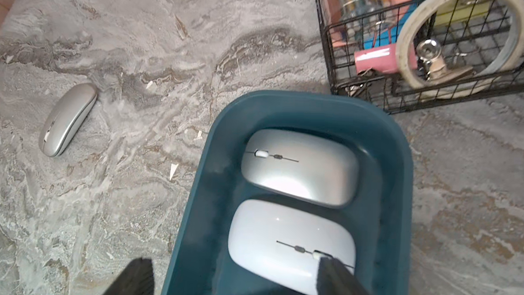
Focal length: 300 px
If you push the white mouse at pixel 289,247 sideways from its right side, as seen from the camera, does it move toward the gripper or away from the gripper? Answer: Toward the gripper
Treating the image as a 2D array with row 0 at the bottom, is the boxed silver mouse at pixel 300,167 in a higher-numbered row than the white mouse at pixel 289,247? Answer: Yes
